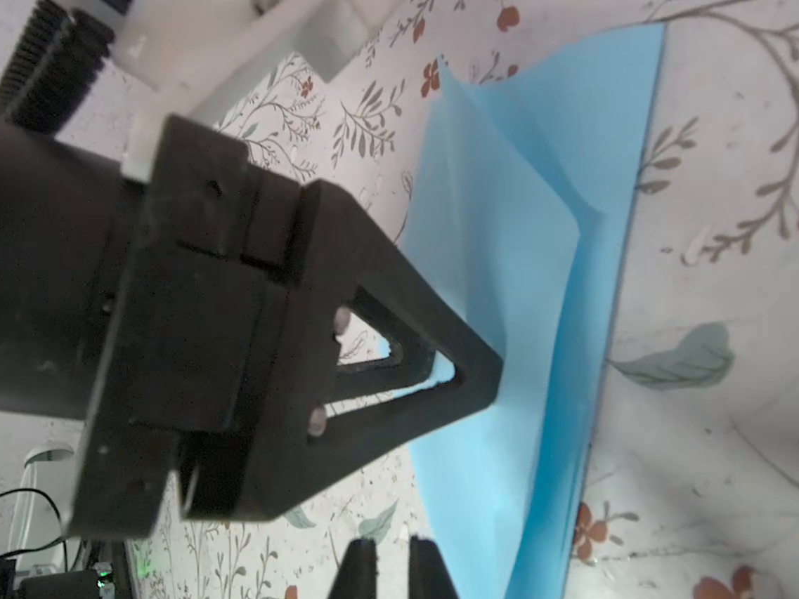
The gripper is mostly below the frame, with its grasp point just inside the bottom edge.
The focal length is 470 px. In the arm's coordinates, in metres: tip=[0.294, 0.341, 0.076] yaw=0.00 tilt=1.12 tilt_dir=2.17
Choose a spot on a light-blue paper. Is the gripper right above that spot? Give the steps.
Light-blue paper: at (535, 143)
Spot straight below the gripper: (549, 545)
Error right in the image ≈ 0.014 m, after correcting for the viewing angle (in raw pixels, the point is left of the landing spot)
Error up in the image ≈ 0.116 m
Image right, in the arm's axes = (cos(yaw), sin(yaw)) = (cos(0.00), sin(0.00)) = (1.000, 0.000)
Image up, in the arm's axes = (-sin(yaw), cos(yaw)) = (0.000, 1.000)
Move = error right × image right + error up × image up = 0.014 × (1.000, 0.000) + 0.116 × (0.000, 1.000) = (0.014, 0.116) m
New position = tip + move = (0.294, 0.341) + (0.014, 0.116) = (0.308, 0.457) m
Distance to move = √(0.014² + 0.116²) = 0.117 m
Lined up (within 0.02 m)? 0.117 ≥ 0.02, so no
